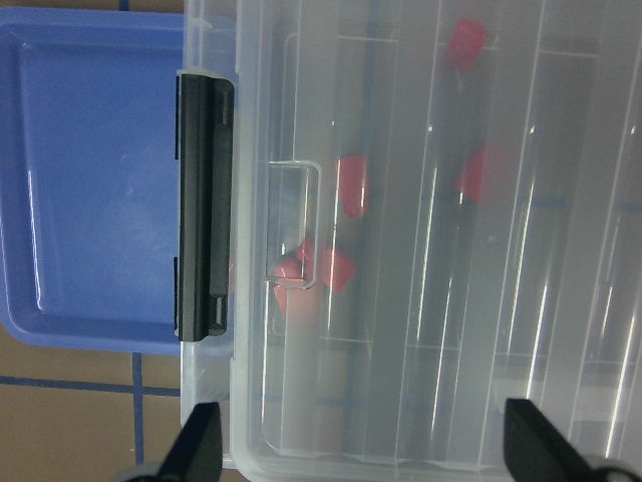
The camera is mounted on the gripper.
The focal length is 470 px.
- Determine whether the spot at pixel x=155, y=438 is positioned at a distance of less than 67 centimetres from the camera.
- yes
- Is the spot at pixel x=228, y=160 farther from the camera than the spot at pixel x=13, y=79, or is it the other way around?
- Probably the spot at pixel x=13, y=79.
- What's the camera's distance to the spot at pixel x=452, y=31?
- 25.9 centimetres, roughly.
- Tell me the distance between the camera and the spot at pixel x=210, y=58.
- Maybe 28.5 centimetres.
- how far away is the spot at pixel x=228, y=160 from the spot at pixel x=452, y=31
- Just about 15.4 centimetres.
- Estimate depth: the spot at pixel x=277, y=288.
- Roughly 29.5 centimetres.
